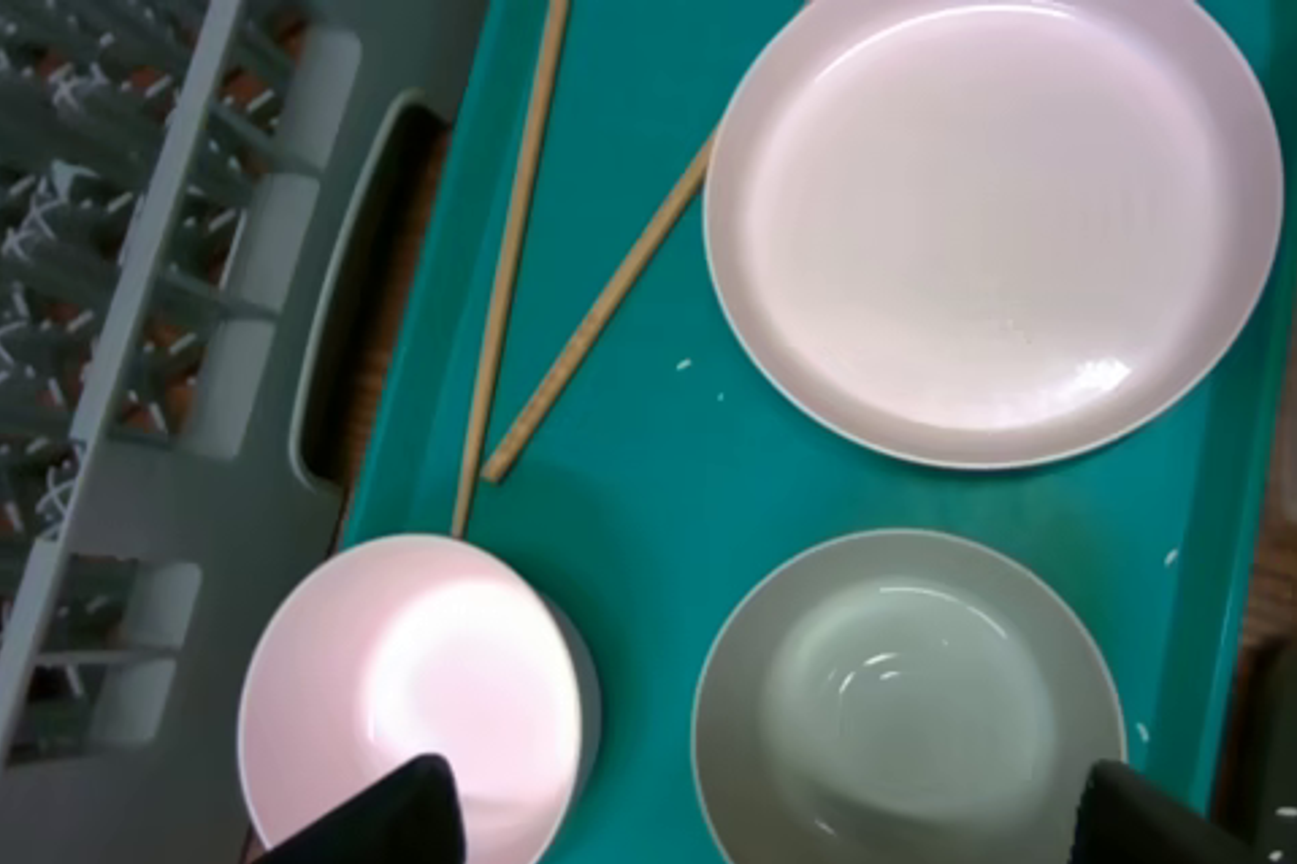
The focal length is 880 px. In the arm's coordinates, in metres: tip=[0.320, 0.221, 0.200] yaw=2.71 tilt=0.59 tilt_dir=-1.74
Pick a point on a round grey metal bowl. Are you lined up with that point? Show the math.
Round grey metal bowl: pixel (908, 705)
Where the gripper would land: (866, 672)
Error right in the picture ≈ 0.014 m
Error up in the picture ≈ -0.010 m
Picture right, in the arm's axes = (cos(yaw), sin(yaw)) = (cos(2.71), sin(2.71)) = (-0.908, 0.418)
Picture up, in the arm's axes = (-sin(yaw), cos(yaw)) = (-0.418, -0.908)
Move = error right × picture right + error up × picture up = 0.014 × (-0.908, 0.418) + (-0.010) × (-0.418, -0.908) = (-0.009, 0.015) m
Target = tip + move = (0.320, 0.221) + (-0.009, 0.015) = (0.311, 0.236) m
Distance to move = √((-0.009)² + 0.015²) = 0.017 m
Lined up (within 0.02 m)? 0.017 < 0.02, so yes
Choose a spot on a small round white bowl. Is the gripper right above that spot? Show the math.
Small round white bowl: pixel (421, 659)
Where the gripper would land: (866, 672)
Error right in the picture ≈ -0.157 m
Error up in the picture ≈ 0.001 m
Picture right, in the arm's axes = (cos(yaw), sin(yaw)) = (cos(2.71), sin(2.71)) = (-0.908, 0.418)
Picture up, in the arm's axes = (-sin(yaw), cos(yaw)) = (-0.418, -0.908)
Move = error right × picture right + error up × picture up = -0.157 × (-0.908, 0.418) + 0.001 × (-0.418, -0.908) = (0.142, -0.067) m
Target = tip + move = (0.320, 0.221) + (0.142, -0.067) = (0.462, 0.154) m
Distance to move = √(0.142² + (-0.067)²) = 0.157 m
Lined up (within 0.02 m)? 0.157 ≥ 0.02, so no
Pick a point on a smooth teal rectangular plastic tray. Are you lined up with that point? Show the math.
Smooth teal rectangular plastic tray: pixel (678, 483)
Where the gripper would land: (866, 672)
Error right in the picture ≈ -0.067 m
Error up in the picture ≈ 0.065 m
Picture right, in the arm's axes = (cos(yaw), sin(yaw)) = (cos(2.71), sin(2.71)) = (-0.908, 0.418)
Picture up, in the arm's axes = (-sin(yaw), cos(yaw)) = (-0.418, -0.908)
Move = error right × picture right + error up × picture up = -0.067 × (-0.908, 0.418) + 0.065 × (-0.418, -0.908) = (0.034, -0.087) m
Target = tip + move = (0.320, 0.221) + (0.034, -0.087) = (0.354, 0.134) m
Distance to move = √(0.034² + (-0.087)²) = 0.093 m
Lined up (within 0.02 m)? 0.093 ≥ 0.02, so no
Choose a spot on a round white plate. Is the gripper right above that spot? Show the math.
Round white plate: pixel (997, 177)
Where the gripper would land: (866, 672)
Error right in the picture ≈ 0.046 m
Error up in the picture ≈ 0.169 m
Picture right, in the arm's axes = (cos(yaw), sin(yaw)) = (cos(2.71), sin(2.71)) = (-0.908, 0.418)
Picture up, in the arm's axes = (-sin(yaw), cos(yaw)) = (-0.418, -0.908)
Move = error right × picture right + error up × picture up = 0.046 × (-0.908, 0.418) + 0.169 × (-0.418, -0.908) = (-0.112, -0.134) m
Target = tip + move = (0.320, 0.221) + (-0.112, -0.134) = (0.208, 0.087) m
Distance to move = √((-0.112)² + (-0.134)²) = 0.175 m
Lined up (within 0.02 m)? 0.175 ≥ 0.02, so no
